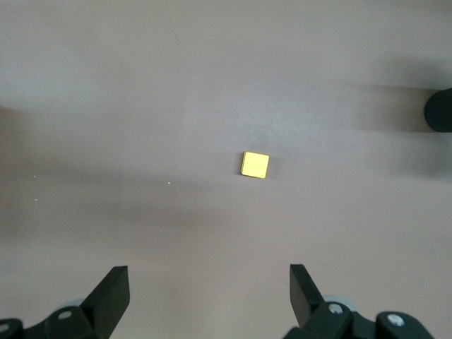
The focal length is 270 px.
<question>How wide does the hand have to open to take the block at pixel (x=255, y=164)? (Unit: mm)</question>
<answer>Close to 54 mm.</answer>
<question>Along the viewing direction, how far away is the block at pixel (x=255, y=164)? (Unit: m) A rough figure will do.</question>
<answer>The depth is 0.59 m.</answer>
